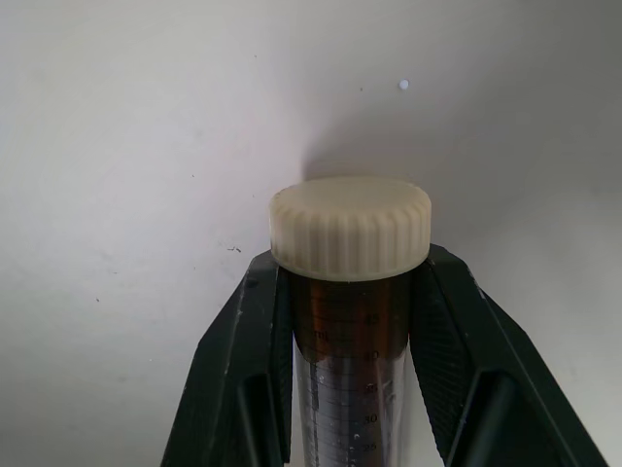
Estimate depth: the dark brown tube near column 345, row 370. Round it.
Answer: I'd estimate 8 cm.
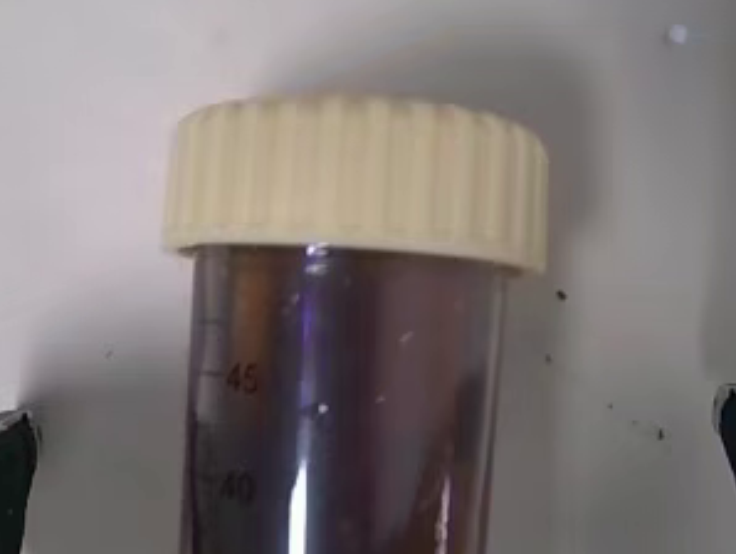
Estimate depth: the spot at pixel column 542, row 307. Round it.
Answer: I'd estimate 10 cm.
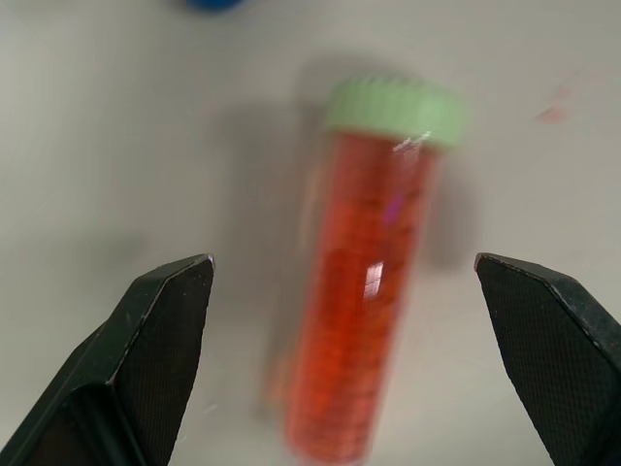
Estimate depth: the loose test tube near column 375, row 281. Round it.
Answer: I'd estimate 10 cm.
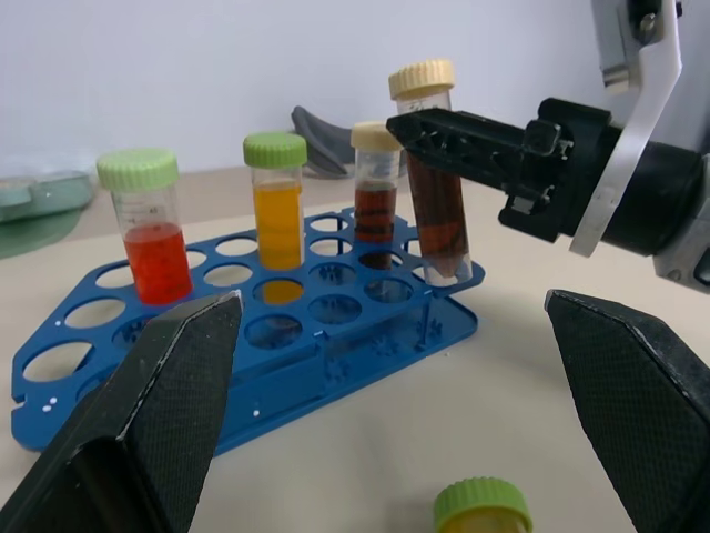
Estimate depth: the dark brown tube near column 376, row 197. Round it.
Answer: I'd estimate 29 cm.
